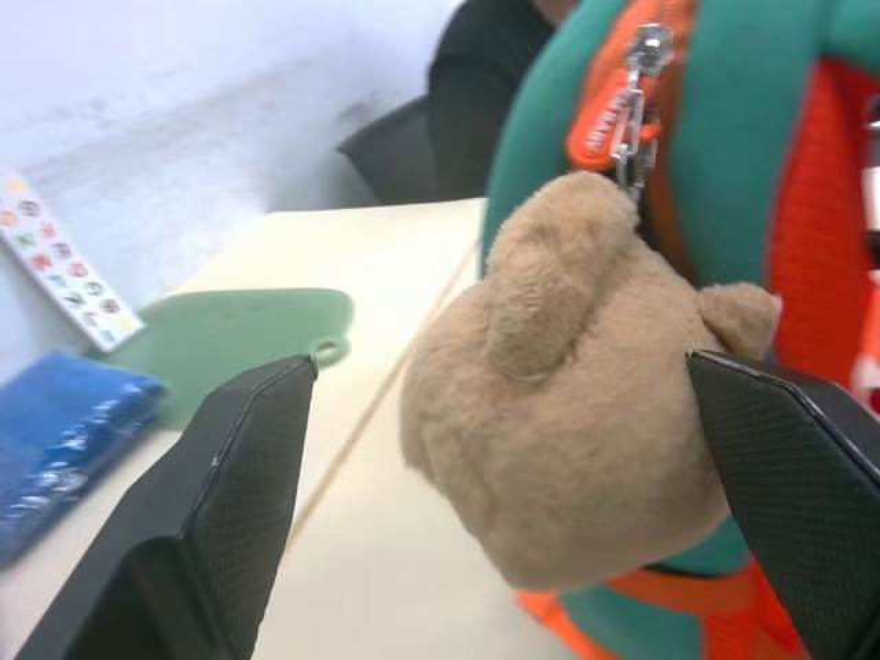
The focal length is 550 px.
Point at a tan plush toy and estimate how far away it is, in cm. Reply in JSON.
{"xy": [578, 400], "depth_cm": 9.2}
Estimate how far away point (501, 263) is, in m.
0.10
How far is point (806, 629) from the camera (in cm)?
7.0
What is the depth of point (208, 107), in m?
0.71
